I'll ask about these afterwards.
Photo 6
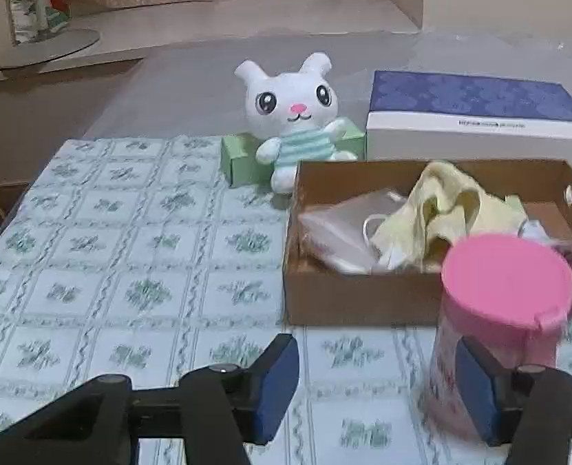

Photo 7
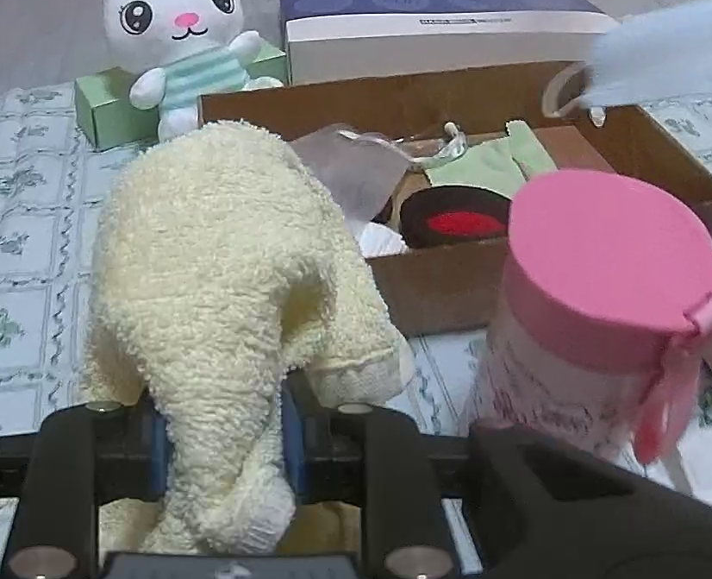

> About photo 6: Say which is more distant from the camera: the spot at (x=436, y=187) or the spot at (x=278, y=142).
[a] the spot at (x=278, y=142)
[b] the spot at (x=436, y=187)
[a] the spot at (x=278, y=142)
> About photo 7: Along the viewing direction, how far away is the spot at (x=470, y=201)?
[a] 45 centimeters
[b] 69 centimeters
[a] 45 centimeters
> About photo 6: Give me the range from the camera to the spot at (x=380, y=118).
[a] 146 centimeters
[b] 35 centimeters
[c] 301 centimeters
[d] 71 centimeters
[d] 71 centimeters
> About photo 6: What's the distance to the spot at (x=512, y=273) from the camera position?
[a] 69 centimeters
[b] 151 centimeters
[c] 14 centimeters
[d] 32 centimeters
[d] 32 centimeters
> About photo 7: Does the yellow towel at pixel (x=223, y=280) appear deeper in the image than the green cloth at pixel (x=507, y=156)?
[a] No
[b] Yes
[a] No
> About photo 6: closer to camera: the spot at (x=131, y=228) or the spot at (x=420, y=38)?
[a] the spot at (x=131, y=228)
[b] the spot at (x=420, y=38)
[a] the spot at (x=131, y=228)
